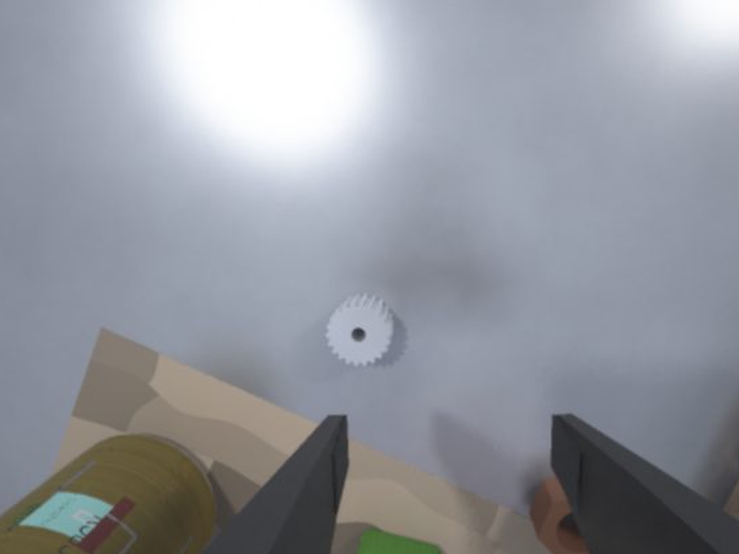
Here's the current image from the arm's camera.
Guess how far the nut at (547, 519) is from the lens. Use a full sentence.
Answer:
The depth of the nut at (547, 519) is 19.6 centimeters.
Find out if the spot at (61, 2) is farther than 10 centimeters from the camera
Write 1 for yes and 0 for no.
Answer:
1
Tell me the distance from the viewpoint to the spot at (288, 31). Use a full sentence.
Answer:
The photo places the spot at (288, 31) at a depth of 19.1 centimeters.
